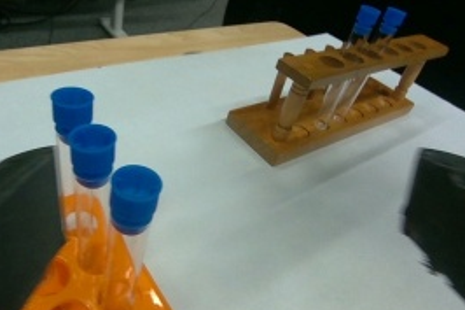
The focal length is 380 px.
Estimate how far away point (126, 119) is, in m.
0.34
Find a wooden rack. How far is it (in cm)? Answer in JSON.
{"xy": [275, 125], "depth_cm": 33.0}
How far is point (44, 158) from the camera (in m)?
0.08
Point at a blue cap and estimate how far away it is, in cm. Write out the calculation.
Position in the image: (137, 181)
Edge pixels: (132, 234), (138, 164)
Apparent size = √((138 − 132)² + (234 − 164)²) = 70 px
Actual size ≈ 2.3 cm
Depth = focal length × actual size / apparent size = 380 × 2.3 / 70 = 12.5 cm
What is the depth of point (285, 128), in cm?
32.5
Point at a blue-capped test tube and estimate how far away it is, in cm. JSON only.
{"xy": [93, 137], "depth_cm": 13.6}
